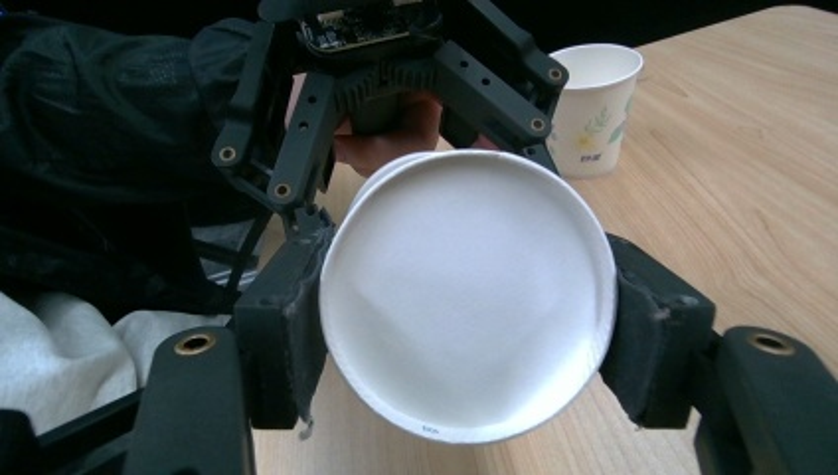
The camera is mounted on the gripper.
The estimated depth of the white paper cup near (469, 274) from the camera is 8 centimetres.
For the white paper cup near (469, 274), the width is 5 centimetres.
